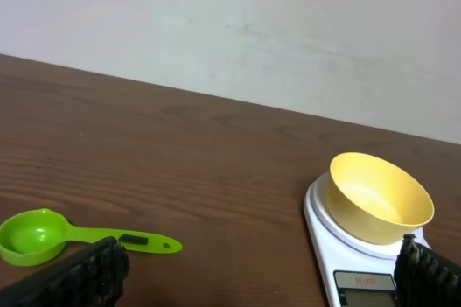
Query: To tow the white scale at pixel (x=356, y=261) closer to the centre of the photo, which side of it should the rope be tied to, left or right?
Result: Left
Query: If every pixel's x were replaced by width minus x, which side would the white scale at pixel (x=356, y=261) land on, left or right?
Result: Left
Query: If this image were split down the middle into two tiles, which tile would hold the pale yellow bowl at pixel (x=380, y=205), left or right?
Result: Right
